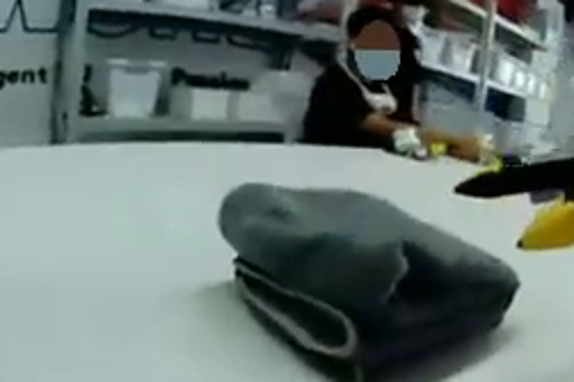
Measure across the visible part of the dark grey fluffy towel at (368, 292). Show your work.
Real size ≈ 19.3 cm
Opposite edges: (220, 217), (460, 340)
Apparent size = √((460 − 220)² + (340 − 217)²) = 270 px
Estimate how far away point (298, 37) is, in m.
3.029
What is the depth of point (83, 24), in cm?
178.6
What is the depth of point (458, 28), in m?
4.013
